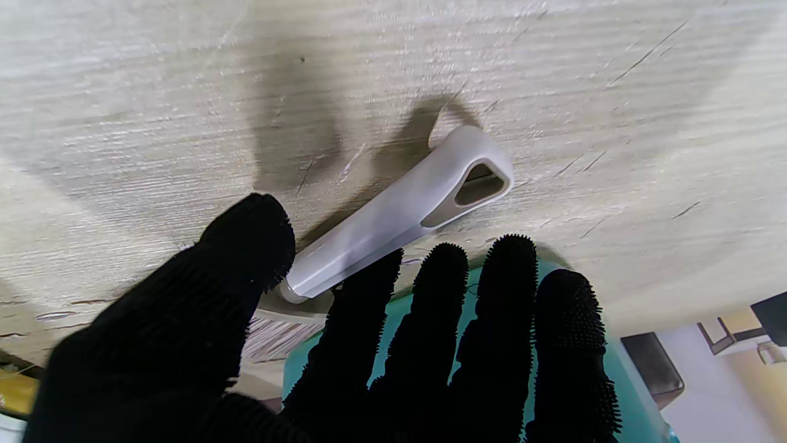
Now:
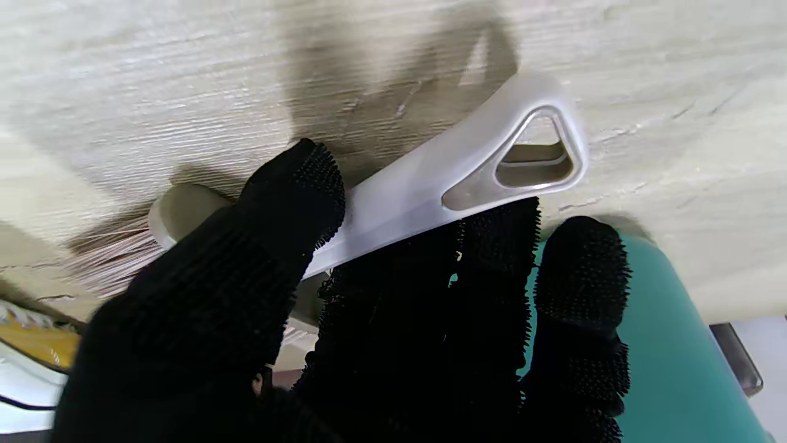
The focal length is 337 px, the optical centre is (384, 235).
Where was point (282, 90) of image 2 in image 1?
[248, 155]
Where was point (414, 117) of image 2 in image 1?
[357, 174]
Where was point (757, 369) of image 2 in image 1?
[679, 373]
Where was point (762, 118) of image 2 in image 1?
[624, 172]
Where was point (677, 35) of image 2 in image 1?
[546, 120]
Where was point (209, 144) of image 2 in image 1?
[182, 194]
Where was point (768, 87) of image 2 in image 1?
[622, 151]
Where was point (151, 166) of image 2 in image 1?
[125, 212]
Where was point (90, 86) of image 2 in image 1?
[80, 151]
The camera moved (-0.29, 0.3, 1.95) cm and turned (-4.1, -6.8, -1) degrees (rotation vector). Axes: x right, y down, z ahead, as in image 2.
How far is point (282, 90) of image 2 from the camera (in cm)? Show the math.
Same point in image 1: (248, 155)
Lens distortion: small
Without the rotation = (248, 155) rotated by (4.1, 6.8, 1) degrees = (292, 131)
Disparity in y = 131 − 90 = 41 px
Pixels from centre = 131 − 235 = -104 px
Depth = (focal length × move down − pixels from centre × move ahead) ÷ disparity = (337 × 0.3 − (-104) × 1.95) ÷ 41 = (101.1 − (-202.8)) ÷ 41 = 303.9 ÷ 41 = 7.4 cm
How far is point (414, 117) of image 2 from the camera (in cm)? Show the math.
Same point in image 1: (357, 174)
Lens distortion: small
Without the rotation = (357, 174) rotated by (4.1, 6.8, 1) degrees = (398, 149)
Disparity in y = 149 − 117 = 32 px
Pixels from centre = 149 − 235 = -86 px
Depth = (focal length × move down − pixels from centre × move ahead) ÷ disparity = (337 × 0.3 − (-86) × 1.95) ÷ 32 = (101.1 − (-167.7)) ÷ 32 = 268.8 ÷ 32 = 8.4 cm
